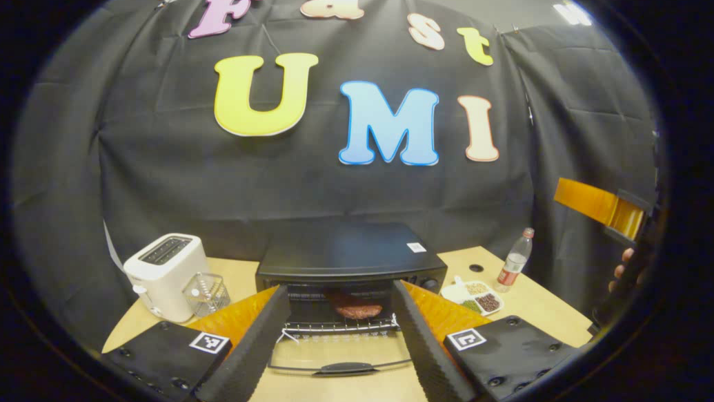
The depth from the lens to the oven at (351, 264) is 0.378 m.
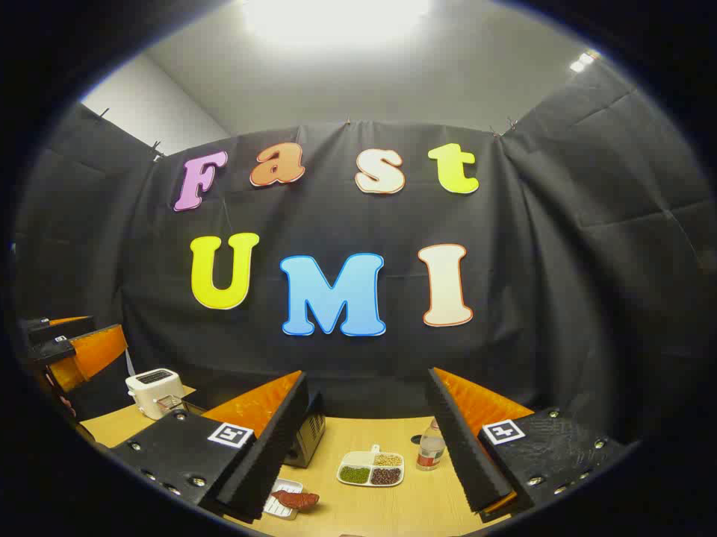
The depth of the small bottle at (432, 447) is 0.346 m.
